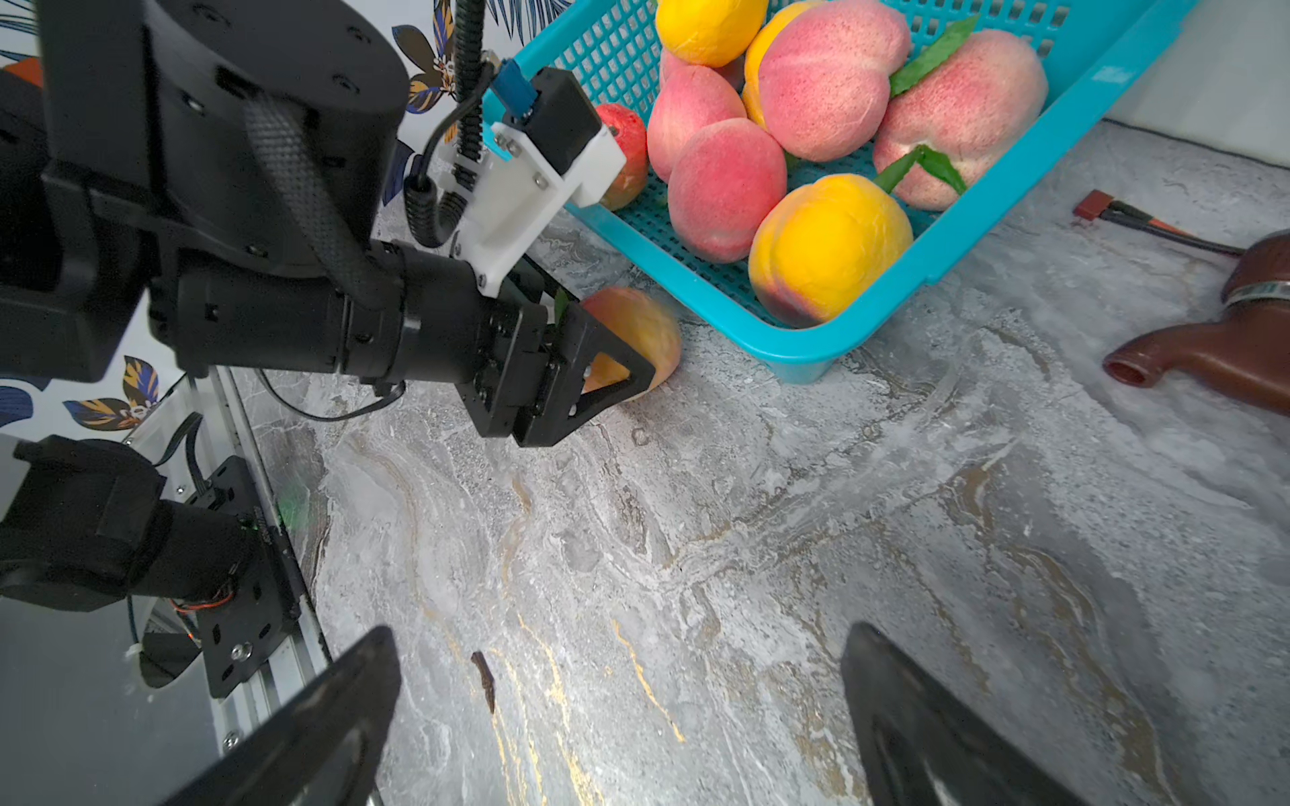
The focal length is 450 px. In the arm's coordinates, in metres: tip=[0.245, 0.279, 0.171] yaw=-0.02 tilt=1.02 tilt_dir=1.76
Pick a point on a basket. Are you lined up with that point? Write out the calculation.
Basket: pixel (620, 68)
Going straight down, the gripper lands at: (728, 666)
Error right in the image ≈ -0.044 m
Error up in the image ≈ 0.431 m
Image right, in the arm's axes = (cos(yaw), sin(yaw)) = (cos(-0.02), sin(-0.02)) = (1.000, -0.020)
Image up, in the arm's axes = (-sin(yaw), cos(yaw)) = (0.020, 1.000)
Move = error right × image right + error up × image up = -0.044 × (1.000, -0.020) + 0.431 × (0.020, 1.000) = (-0.035, 0.432) m
Goal = tip + move = (0.245, 0.279) + (-0.035, 0.432) = (0.210, 0.711) m
Distance to move = √((-0.035)² + 0.432²) = 0.433 m
Lined up (within 0.02 m)? 0.433 ≥ 0.02, so no
